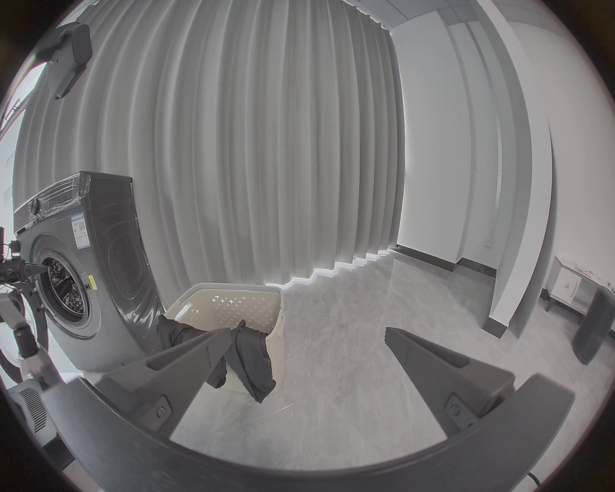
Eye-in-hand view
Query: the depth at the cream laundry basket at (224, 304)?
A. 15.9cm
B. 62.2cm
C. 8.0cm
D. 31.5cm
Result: B.
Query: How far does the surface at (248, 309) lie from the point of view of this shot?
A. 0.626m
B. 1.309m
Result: A.
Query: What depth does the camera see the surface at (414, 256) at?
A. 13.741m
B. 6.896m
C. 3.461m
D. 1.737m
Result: D.
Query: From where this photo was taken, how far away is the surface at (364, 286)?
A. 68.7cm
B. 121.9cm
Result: B.
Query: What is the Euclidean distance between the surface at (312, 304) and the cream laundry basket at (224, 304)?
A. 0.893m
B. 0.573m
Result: B.
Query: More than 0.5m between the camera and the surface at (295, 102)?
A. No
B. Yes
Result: B.
